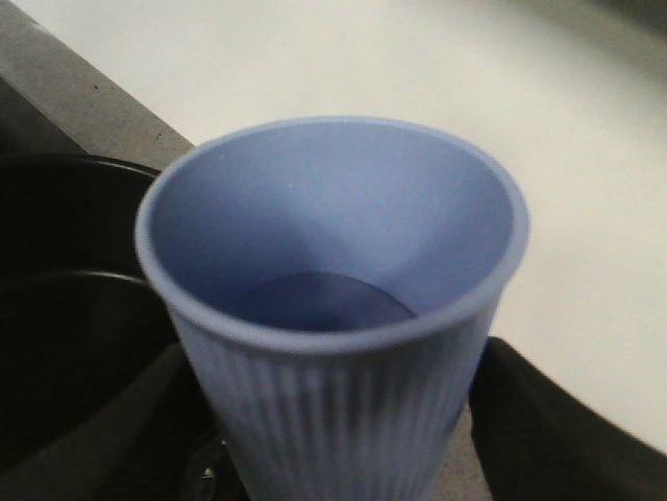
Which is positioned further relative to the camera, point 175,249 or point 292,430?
point 175,249

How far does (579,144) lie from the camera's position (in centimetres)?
34.0

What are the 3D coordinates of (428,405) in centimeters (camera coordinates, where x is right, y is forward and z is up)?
(1.7, 9.3, -3.0)

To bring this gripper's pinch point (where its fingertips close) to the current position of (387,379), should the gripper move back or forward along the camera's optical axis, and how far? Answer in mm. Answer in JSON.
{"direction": "back", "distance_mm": 29}

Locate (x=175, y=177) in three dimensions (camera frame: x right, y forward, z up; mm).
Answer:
(-42, 134, 16)

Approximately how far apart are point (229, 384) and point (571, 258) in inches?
13.57

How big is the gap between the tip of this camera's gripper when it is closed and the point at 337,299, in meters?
0.057

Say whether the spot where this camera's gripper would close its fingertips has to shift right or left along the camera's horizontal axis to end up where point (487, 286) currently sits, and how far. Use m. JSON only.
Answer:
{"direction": "right", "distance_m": 0.029}

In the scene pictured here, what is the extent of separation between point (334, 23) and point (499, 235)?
12.85 inches

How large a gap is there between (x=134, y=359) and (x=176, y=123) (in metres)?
0.317

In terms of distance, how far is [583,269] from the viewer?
37.7 cm

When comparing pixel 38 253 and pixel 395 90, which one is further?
pixel 395 90

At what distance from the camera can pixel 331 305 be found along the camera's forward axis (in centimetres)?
17.1

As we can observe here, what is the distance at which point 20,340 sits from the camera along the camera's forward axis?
283 mm

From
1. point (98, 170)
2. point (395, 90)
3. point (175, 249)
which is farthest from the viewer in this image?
point (395, 90)

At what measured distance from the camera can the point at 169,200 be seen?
5.15 inches

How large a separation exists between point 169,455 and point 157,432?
0.076 feet

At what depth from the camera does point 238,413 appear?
0.084m

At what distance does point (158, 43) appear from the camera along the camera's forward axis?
0.508m

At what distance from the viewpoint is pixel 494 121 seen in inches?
14.33

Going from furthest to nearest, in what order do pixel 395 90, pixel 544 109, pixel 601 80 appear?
pixel 395 90 → pixel 544 109 → pixel 601 80

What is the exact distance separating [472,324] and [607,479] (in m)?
0.032

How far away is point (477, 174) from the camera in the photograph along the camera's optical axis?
0.431 ft

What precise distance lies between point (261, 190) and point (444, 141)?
57 mm

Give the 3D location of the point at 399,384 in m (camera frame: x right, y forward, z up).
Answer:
(0.011, 0.090, -0.025)

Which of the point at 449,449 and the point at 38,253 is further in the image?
the point at 38,253

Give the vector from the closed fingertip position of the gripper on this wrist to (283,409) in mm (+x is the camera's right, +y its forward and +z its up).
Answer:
(-10, -27, 2)
